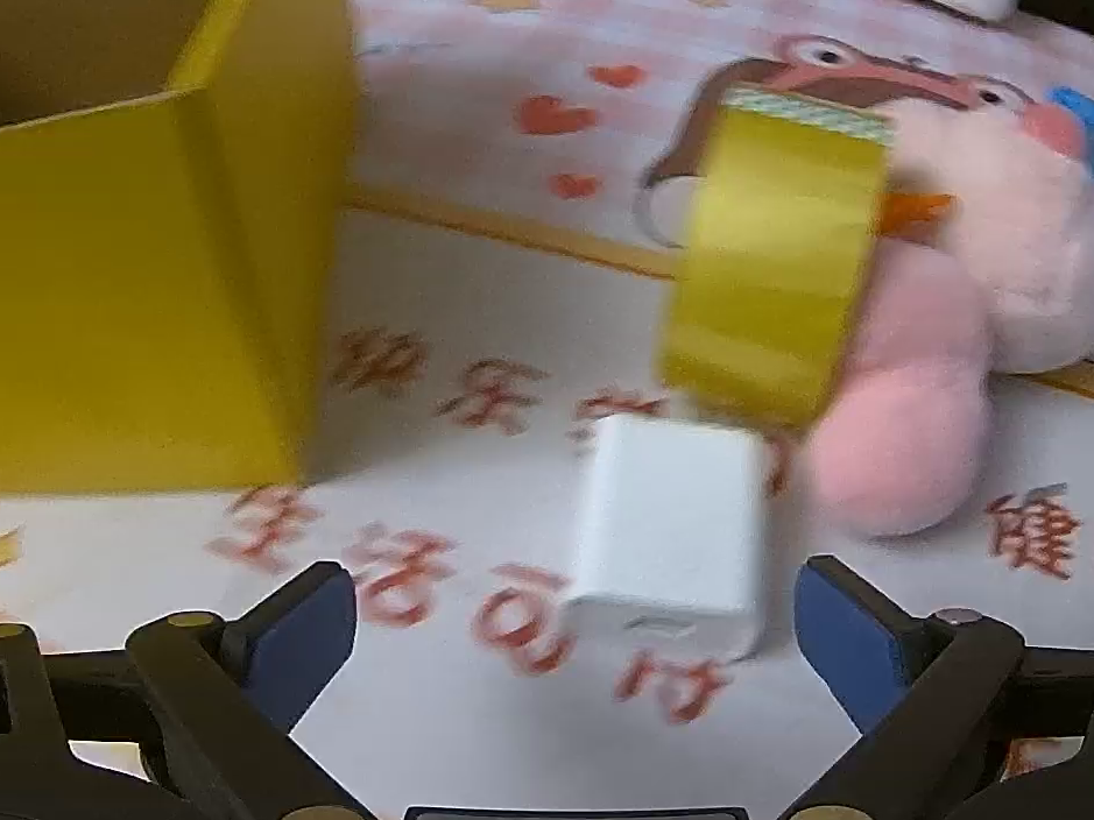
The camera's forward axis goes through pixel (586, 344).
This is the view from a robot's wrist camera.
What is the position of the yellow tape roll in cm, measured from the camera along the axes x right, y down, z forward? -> 4.4, -2.4, 19.6
